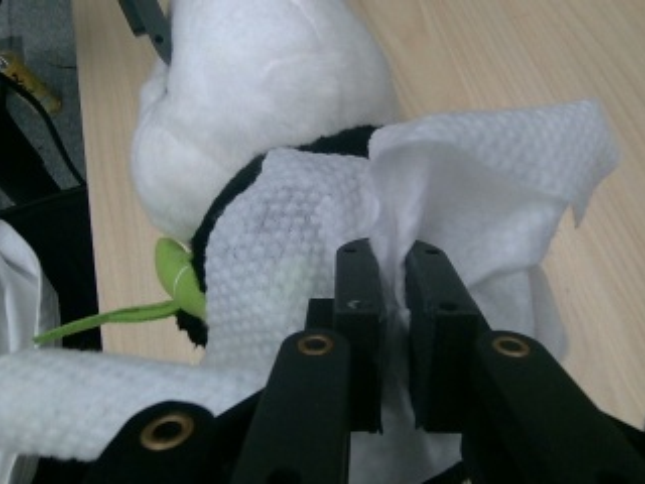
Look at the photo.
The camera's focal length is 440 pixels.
[request] In terms of distance from the camera, does the white wipe @ [478, 190] exceed the surface at [111, 337]? Reply YES or NO.
[reply] NO
[request] Which is the closer of the two, the surface at [204, 414] or the surface at [519, 27]?
[reply] the surface at [204, 414]
[request] What is the true 3D distance from the surface at [519, 27] to the surface at [474, 105] in cm?
[reply] 8.1 centimetres
[request] the depth at the surface at [486, 263] in cm?
[reply] 11.9 centimetres
[request] 40 centimetres: is the surface at [635, 319] farther than that from the camera? Reply YES or NO.
[reply] NO
[request] So how far away from us is the surface at [287, 71] in this picture in cm?
[reply] 14.4 centimetres
[request] Depth to the surface at [474, 105], please. Give it in cm.
[reply] 29.1 centimetres
